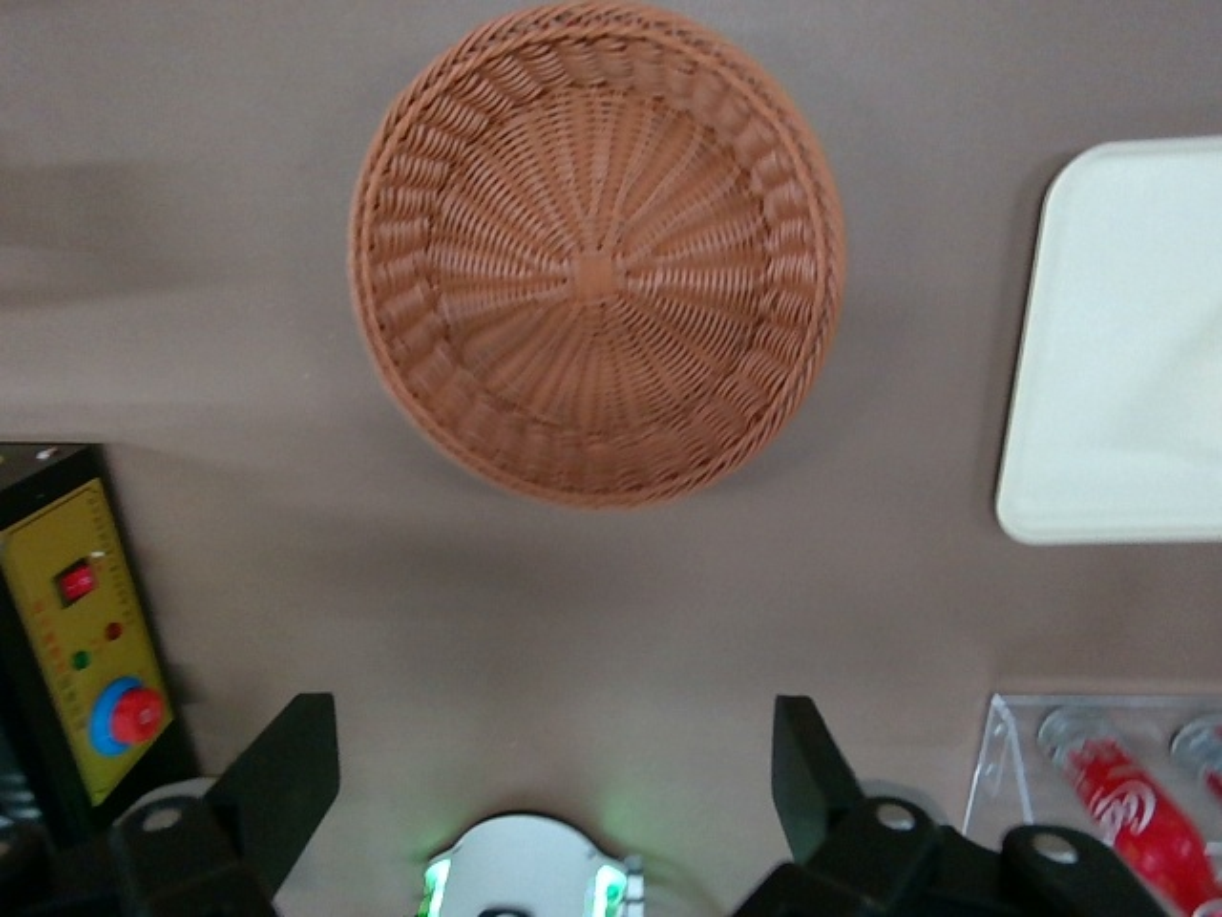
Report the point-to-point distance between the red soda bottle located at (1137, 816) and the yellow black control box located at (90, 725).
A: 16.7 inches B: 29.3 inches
B: 29.3 inches

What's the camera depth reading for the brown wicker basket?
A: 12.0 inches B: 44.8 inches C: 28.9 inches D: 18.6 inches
D: 18.6 inches

